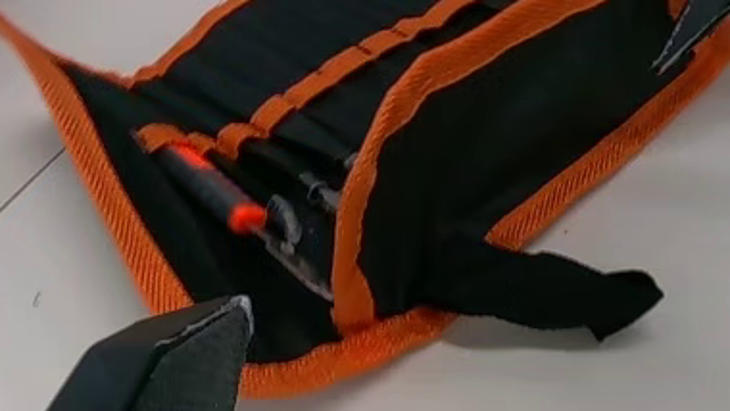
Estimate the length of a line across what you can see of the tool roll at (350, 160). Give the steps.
Real size ≈ 17.7 cm
Edges: (104, 218), (714, 76)
Size in the image = √((714 - 104)² + (218 - 76)²) = 626 px
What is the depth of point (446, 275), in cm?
18.0
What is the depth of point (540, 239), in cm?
19.9
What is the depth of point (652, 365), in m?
0.165
